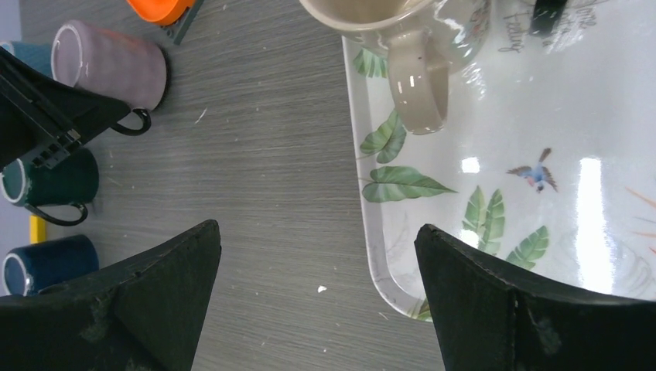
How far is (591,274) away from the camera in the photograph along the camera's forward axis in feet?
0.743

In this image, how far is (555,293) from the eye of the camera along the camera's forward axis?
2.80 inches

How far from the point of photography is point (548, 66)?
22.9cm

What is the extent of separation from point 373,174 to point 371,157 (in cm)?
1.5

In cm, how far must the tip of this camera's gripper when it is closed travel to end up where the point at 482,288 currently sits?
7.6

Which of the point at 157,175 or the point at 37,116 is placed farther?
the point at 157,175

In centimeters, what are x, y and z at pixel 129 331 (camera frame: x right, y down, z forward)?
(-4.7, 3.4, 8.0)

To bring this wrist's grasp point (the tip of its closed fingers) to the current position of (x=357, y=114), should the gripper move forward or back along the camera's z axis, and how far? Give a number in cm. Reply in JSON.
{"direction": "forward", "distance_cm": 13.7}

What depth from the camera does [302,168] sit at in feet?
1.088

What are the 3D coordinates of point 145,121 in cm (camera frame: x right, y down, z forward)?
(-22.5, -8.6, 41.9)

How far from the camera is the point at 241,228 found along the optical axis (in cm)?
37.2

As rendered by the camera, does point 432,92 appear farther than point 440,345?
Yes

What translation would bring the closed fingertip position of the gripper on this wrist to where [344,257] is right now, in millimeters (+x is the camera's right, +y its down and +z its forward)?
(23, 46, 167)

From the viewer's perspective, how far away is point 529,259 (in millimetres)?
243

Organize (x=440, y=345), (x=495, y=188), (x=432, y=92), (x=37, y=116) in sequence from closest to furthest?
(x=440, y=345) → (x=432, y=92) → (x=495, y=188) → (x=37, y=116)

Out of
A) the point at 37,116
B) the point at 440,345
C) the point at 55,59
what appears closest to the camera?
the point at 440,345

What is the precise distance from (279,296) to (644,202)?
30.8 cm

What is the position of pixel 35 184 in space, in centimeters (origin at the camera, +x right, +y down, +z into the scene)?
(-37.5, -0.7, 42.9)

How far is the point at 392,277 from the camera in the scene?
0.292 m

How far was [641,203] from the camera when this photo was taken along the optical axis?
0.696 ft

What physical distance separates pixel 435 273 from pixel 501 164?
160 mm

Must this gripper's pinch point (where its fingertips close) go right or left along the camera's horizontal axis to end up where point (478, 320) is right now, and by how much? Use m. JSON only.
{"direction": "right", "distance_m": 0.045}

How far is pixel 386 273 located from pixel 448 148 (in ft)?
0.390

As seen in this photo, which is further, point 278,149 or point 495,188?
point 278,149

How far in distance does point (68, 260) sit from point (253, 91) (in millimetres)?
377

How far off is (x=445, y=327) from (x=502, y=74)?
203 millimetres

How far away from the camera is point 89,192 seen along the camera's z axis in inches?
19.23
